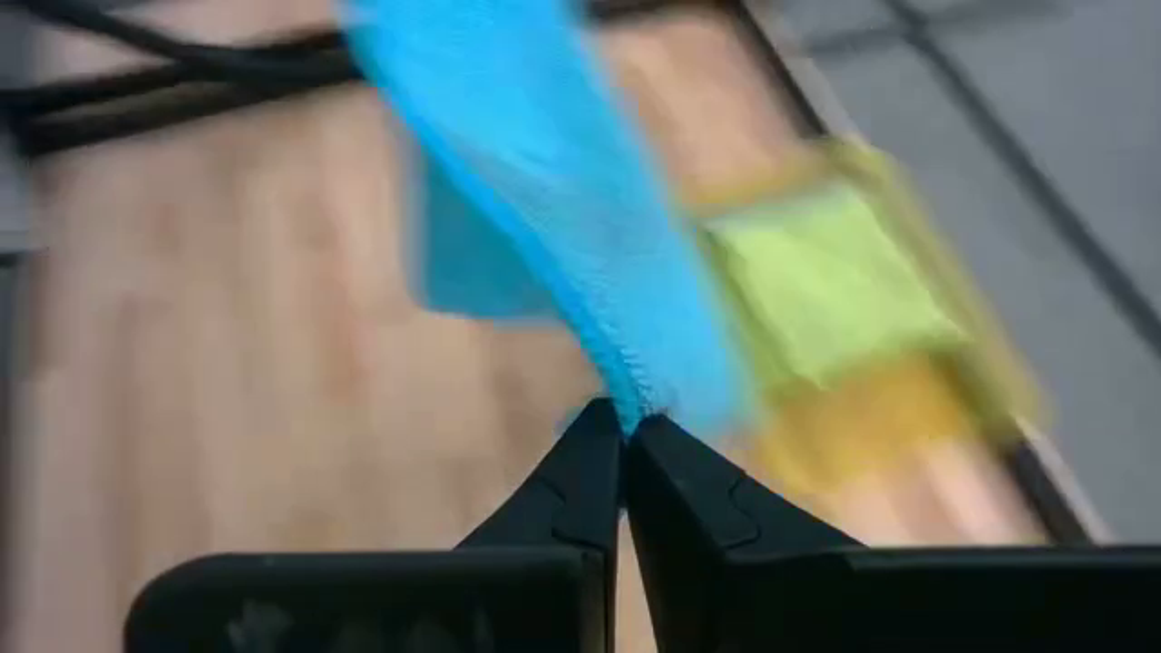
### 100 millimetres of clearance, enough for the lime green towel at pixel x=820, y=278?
no

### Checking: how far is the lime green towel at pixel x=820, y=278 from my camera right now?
455 millimetres

